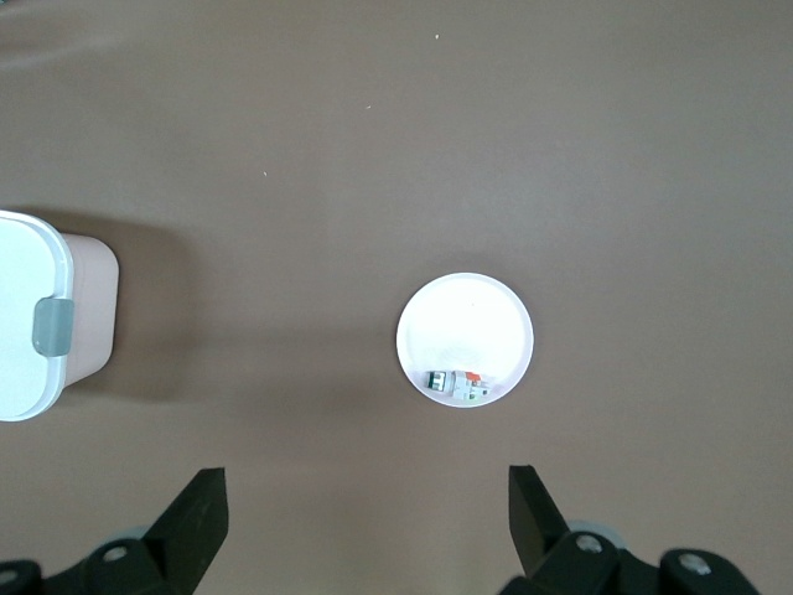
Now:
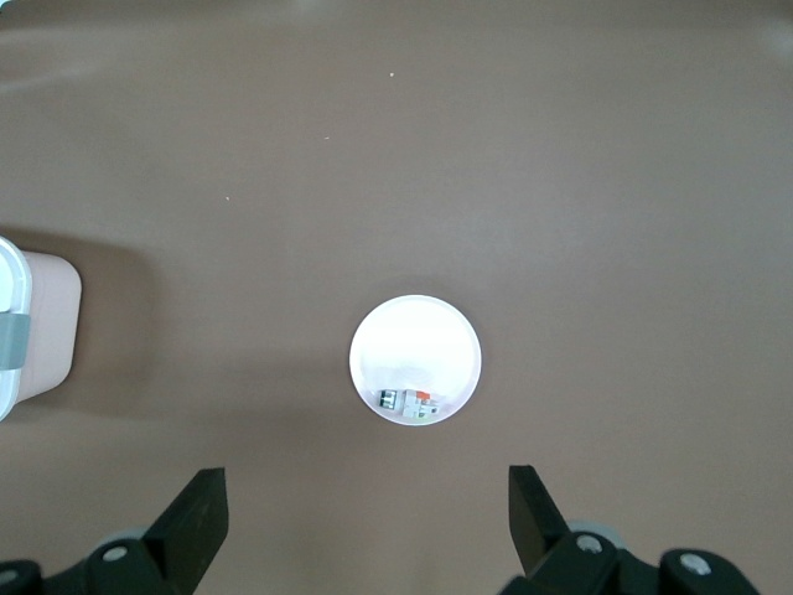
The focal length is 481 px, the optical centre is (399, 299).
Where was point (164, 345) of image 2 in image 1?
[204, 327]
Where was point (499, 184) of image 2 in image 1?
[553, 153]
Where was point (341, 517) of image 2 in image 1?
[388, 500]
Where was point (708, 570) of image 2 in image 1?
on the gripper
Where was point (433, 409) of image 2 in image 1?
[483, 391]
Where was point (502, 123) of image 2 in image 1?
[556, 87]
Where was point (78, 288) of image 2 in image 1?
[116, 270]
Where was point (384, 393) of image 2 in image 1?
[433, 374]
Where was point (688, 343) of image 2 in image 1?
[752, 321]
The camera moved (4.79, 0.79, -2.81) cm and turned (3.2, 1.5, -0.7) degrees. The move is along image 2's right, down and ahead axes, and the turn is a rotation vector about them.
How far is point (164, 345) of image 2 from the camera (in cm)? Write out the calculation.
In image 1: (204, 327)
Lens distortion: small
Corrected for the turn = (204, 327) rotated by (-3.2, -1.5, 0.7) degrees = (188, 352)
Parallax in x = 188 − 164 = 24 px
Pixels from centre = 188 − 399 = -211 px
Depth = (focal length × move right − pixels from centre × move ahead) / parallax = (481 × 4.79 − (-211) × (-2.81)) / 24 = (2303.99 − 592.91) / 24 = 1711.08 / 24 = 71.3 cm
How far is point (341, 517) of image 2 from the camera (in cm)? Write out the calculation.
In image 1: (388, 500)
Lens distortion: small
Corrected for the turn = (388, 500) rotated by (-3.2, -1.5, 0.7) degrees = (372, 532)
Parallax in x = 372 − 341 = 31 px
Pixels from centre = 372 − 399 = -27 px
Depth = (focal length × move right − pixels from centre × move ahead) / parallax = (481 × 4.79 − (-27) × (-2.81)) / 31 = (2303.99 − 75.87) / 31 = 2228.12 / 31 = 71.9 cm
